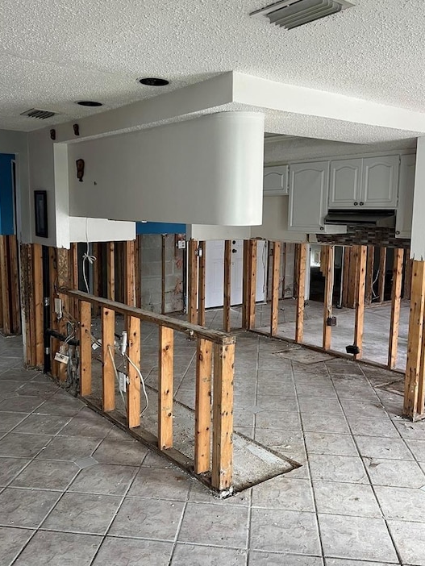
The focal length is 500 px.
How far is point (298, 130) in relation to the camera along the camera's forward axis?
3552 mm

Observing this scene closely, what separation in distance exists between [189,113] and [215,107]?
227 mm

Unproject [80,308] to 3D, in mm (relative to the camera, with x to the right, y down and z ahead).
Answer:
(-1176, 225, 4424)

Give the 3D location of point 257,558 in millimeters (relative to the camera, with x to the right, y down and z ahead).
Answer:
(224, 1365, 2490)

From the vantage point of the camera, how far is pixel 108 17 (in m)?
1.86

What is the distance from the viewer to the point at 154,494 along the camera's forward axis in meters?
3.03

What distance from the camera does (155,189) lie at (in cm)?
349

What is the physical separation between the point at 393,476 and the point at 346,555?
933mm

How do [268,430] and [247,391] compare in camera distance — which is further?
[247,391]

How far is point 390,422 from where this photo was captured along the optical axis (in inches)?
164

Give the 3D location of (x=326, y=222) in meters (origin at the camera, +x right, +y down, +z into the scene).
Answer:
(1.30, -0.70, 5.70)

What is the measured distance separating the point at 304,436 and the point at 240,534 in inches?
52.6

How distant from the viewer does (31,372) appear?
17.1 feet

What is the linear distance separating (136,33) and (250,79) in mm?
852

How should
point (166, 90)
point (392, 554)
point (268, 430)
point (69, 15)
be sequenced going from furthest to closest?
point (268, 430), point (166, 90), point (392, 554), point (69, 15)

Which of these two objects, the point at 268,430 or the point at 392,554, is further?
the point at 268,430

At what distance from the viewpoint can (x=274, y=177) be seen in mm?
6354

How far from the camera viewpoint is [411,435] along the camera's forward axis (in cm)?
393

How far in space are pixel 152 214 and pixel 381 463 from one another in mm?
2356

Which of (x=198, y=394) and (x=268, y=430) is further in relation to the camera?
(x=268, y=430)

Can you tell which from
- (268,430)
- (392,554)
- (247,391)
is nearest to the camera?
(392,554)

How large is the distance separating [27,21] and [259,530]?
2.67m

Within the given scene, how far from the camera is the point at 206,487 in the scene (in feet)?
10.2
